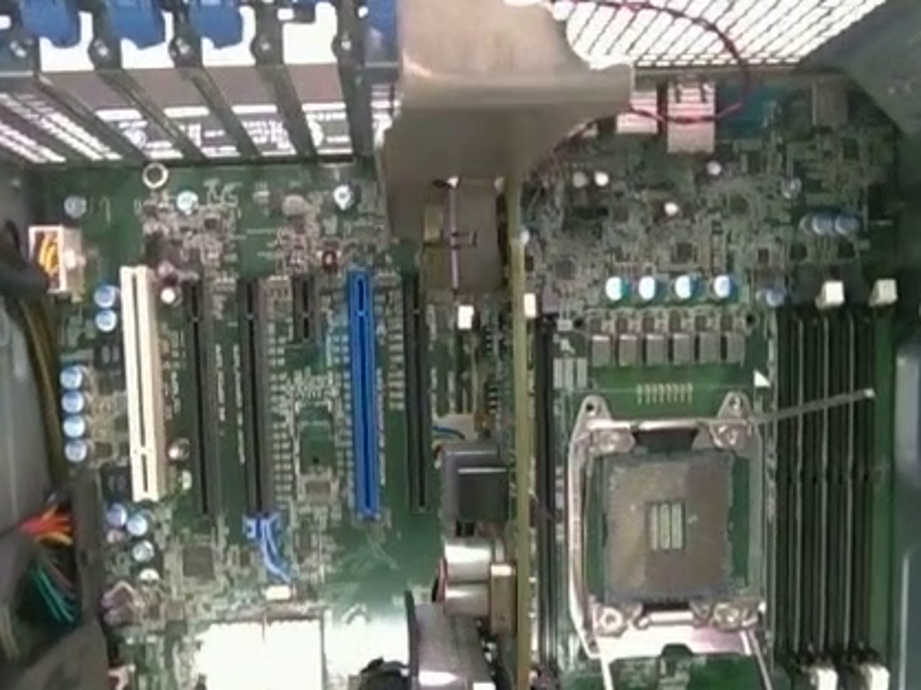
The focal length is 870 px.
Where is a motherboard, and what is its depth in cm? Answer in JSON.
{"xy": [272, 386], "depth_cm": 33.0}
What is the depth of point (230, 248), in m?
0.327
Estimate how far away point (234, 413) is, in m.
0.330
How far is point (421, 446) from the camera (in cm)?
33.2
